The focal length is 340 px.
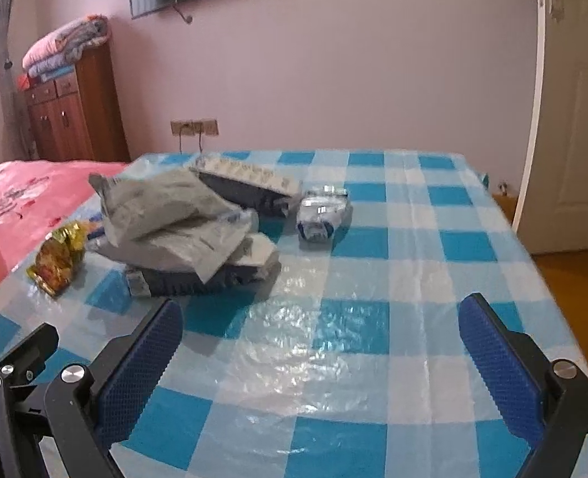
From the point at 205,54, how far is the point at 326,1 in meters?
0.693

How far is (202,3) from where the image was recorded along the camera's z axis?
1.386m

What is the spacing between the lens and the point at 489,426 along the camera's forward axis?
0.166 meters

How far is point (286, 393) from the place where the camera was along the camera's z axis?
0.213 meters

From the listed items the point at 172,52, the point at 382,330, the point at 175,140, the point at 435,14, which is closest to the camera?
the point at 382,330

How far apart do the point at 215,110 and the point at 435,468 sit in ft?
6.033

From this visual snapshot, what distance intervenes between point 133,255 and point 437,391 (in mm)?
253

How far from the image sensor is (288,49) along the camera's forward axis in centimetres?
139.4

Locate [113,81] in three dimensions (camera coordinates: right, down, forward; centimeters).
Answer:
(-122.0, -98.8, 185.9)

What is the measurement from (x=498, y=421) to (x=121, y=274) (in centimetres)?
35.5

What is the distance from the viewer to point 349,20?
1222mm

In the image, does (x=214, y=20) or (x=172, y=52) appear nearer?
(x=214, y=20)

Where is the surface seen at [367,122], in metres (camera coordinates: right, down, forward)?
(0.327, -0.524, 1.463)

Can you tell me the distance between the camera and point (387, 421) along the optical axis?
18.6 centimetres

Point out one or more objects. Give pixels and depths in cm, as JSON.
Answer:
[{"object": "yellow-red snack packet", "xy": [57, 262], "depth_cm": 31.1}, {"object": "crumpled blue-white wrapper", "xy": [324, 213], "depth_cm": 35.4}, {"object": "white door", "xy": [584, 105], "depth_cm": 74.9}]

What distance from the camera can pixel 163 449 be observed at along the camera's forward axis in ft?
0.581

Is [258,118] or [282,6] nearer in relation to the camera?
[282,6]

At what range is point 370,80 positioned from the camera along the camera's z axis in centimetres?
134.7
